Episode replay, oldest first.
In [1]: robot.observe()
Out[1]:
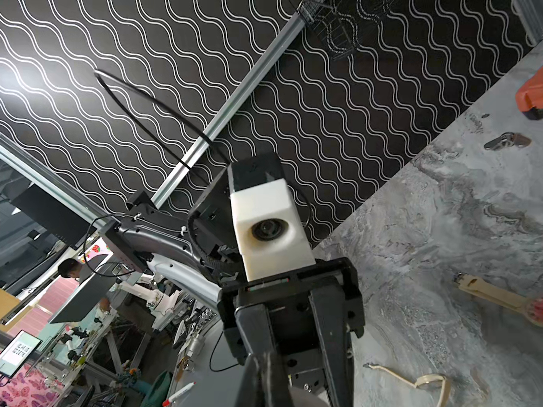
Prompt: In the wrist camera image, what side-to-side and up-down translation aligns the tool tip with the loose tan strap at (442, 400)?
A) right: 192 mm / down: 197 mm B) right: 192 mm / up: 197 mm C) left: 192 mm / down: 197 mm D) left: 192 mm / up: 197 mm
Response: A) right: 192 mm / down: 197 mm

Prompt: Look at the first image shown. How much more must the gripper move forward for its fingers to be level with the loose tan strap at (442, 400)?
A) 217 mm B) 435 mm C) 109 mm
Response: C) 109 mm

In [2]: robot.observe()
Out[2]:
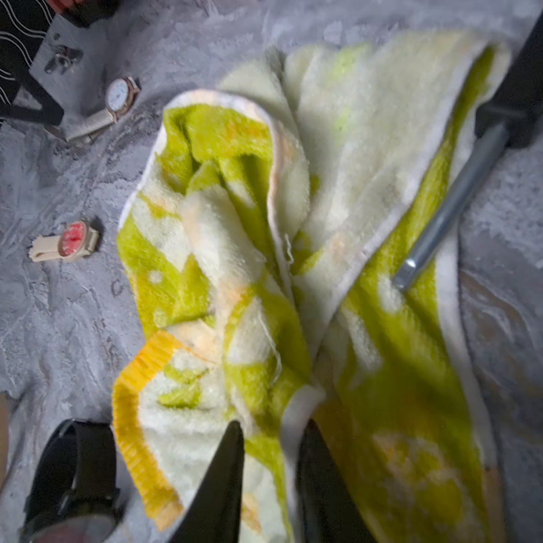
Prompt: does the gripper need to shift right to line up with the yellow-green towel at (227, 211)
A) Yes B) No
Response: B) No

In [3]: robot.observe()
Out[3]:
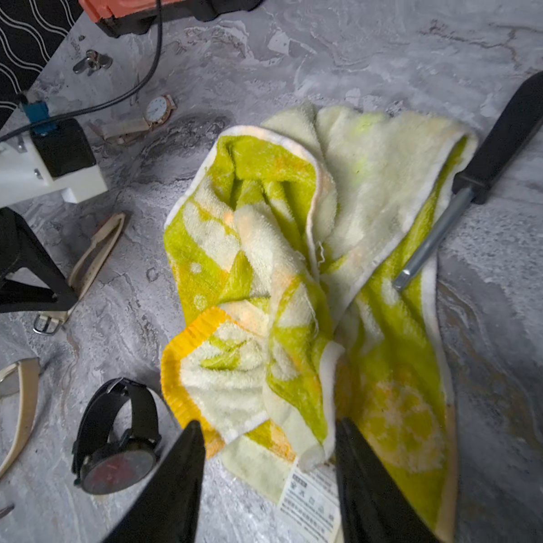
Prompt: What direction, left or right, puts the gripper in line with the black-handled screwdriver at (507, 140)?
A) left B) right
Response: B) right

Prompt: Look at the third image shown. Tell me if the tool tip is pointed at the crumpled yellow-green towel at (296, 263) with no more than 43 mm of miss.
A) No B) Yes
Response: B) Yes

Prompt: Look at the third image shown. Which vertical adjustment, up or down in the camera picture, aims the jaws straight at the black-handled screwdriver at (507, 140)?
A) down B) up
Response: B) up

